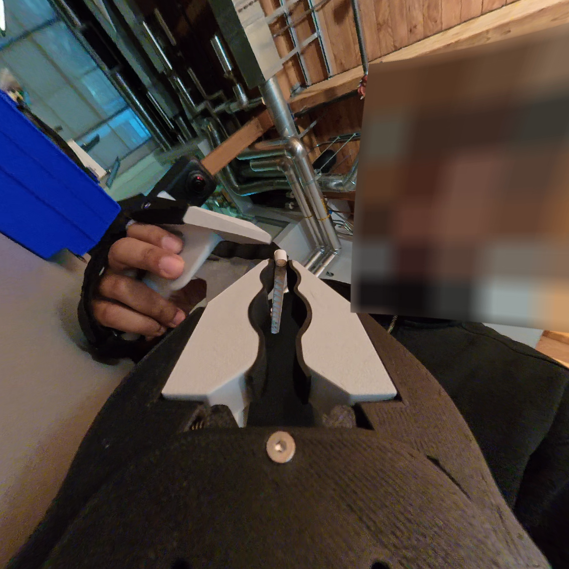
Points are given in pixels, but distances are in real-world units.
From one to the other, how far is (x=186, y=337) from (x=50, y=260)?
332 mm

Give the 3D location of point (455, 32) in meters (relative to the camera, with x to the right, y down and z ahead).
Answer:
(1.214, -1.782, 1.690)

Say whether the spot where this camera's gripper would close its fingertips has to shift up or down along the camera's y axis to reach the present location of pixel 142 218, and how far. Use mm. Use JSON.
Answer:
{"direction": "up", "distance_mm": 36}

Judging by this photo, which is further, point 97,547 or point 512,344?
point 512,344

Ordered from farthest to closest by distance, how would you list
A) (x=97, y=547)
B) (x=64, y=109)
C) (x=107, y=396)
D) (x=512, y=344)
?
(x=64, y=109) > (x=512, y=344) > (x=107, y=396) > (x=97, y=547)

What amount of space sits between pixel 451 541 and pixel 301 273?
93 millimetres

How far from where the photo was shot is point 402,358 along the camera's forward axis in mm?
74

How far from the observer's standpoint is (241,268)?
190 mm

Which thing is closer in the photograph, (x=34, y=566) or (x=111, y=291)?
(x=34, y=566)

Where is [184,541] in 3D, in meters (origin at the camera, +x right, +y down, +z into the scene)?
(-0.016, 0.042, 0.039)

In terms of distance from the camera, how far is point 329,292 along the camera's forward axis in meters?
0.104

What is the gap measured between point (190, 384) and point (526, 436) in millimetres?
313

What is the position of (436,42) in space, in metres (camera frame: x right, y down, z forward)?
(1.112, -1.766, 1.744)

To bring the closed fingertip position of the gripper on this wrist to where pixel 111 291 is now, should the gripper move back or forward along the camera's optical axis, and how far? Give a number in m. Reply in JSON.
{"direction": "forward", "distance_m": 0.026}

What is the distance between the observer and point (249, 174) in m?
3.811

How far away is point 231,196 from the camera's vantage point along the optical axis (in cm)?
436.8

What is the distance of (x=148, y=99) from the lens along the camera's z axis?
4.855 meters

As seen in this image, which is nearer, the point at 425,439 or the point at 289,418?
the point at 425,439

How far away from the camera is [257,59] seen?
7.025 ft

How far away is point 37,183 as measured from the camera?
0.815 feet

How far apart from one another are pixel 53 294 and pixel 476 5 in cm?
286.0

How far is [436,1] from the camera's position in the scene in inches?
69.09

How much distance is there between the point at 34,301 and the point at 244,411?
221mm

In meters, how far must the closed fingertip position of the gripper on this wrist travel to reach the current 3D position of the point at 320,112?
3.611

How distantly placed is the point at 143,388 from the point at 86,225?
31.6 cm

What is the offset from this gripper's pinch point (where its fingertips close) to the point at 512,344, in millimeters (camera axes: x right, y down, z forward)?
(285, 90, 145)

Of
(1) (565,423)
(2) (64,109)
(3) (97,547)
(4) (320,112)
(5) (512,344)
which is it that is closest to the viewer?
(3) (97,547)
